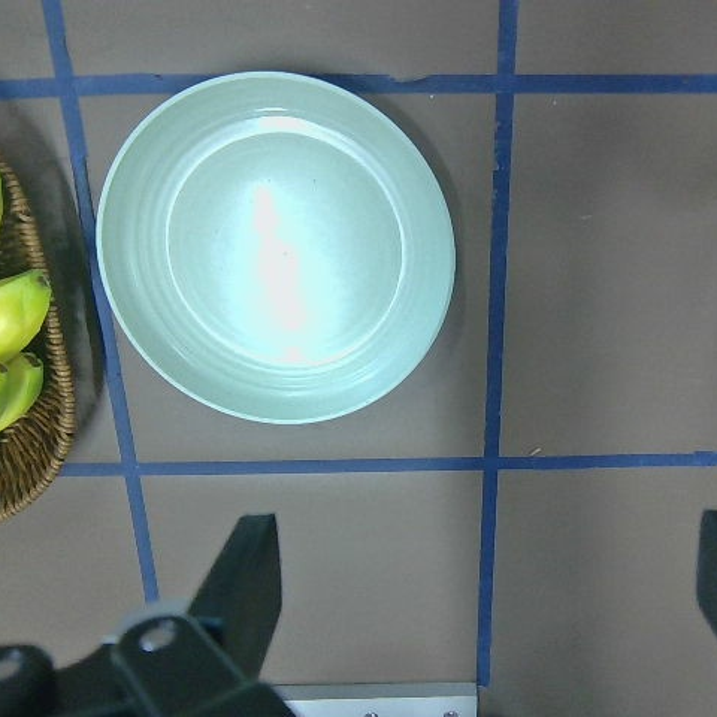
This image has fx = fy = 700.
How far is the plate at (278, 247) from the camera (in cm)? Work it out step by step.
True size ≈ 19.6 cm
Opposite edges: (97, 247), (453, 247)
Size in pixels = 453 - 97 = 356 px
Distance from the camera = focal length × true size / size in pixels = 700 × 19.6 / 356 = 38.5 cm
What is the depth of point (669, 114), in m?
0.391
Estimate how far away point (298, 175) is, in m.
0.391
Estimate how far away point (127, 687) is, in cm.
8.9
